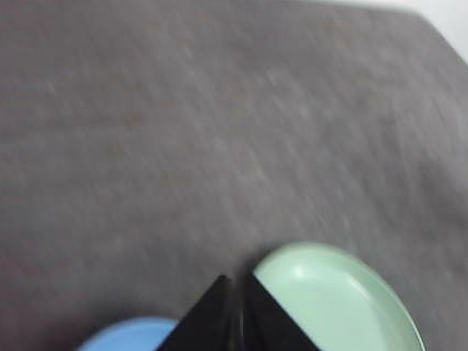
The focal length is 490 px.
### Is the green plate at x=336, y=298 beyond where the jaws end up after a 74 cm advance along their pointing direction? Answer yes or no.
no

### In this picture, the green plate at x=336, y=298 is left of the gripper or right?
Should be right.

